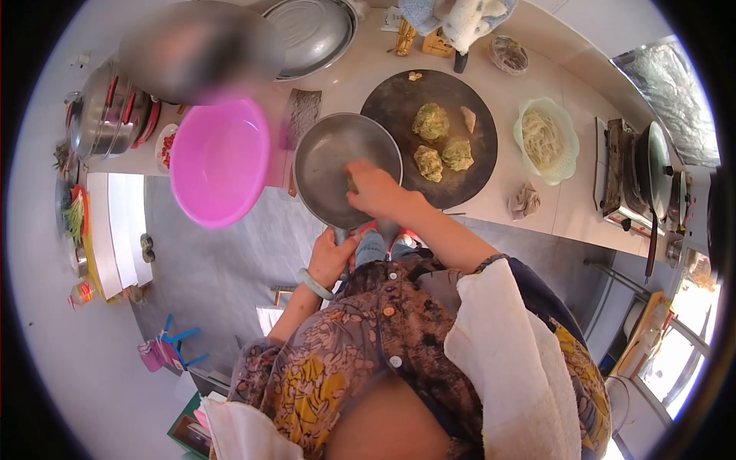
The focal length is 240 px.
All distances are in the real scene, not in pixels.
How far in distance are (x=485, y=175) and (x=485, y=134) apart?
0.101m

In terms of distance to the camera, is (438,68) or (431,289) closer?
(431,289)

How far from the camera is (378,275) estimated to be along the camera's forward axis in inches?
15.23

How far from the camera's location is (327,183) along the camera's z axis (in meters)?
0.465

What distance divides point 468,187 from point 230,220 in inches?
21.95

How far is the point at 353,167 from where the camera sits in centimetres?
41.3

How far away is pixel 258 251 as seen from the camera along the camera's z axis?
1.320 m

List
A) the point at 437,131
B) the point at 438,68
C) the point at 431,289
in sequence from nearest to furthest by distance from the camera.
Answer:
the point at 431,289 < the point at 437,131 < the point at 438,68

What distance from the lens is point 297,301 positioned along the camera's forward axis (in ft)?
1.184

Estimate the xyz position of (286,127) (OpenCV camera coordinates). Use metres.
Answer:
(-0.204, -0.251, 0.547)

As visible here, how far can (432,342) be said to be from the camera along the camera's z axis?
18.7 cm

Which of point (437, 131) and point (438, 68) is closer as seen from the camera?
point (437, 131)

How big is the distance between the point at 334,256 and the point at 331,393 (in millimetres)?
237

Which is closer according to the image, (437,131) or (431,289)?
(431,289)

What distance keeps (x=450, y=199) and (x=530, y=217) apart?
10.27 inches

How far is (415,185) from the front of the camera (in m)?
0.506

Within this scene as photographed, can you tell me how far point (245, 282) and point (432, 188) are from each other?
53.24 inches

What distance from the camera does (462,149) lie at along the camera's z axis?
0.457 m

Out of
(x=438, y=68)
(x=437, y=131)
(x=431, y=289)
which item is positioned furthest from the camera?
(x=438, y=68)

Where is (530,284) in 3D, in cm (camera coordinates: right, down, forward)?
(18.5, 6.7, 21.2)

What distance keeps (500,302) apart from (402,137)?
434 mm

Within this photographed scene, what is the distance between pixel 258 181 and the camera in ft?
1.537

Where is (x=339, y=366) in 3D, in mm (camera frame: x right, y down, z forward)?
(-24, 133, 191)
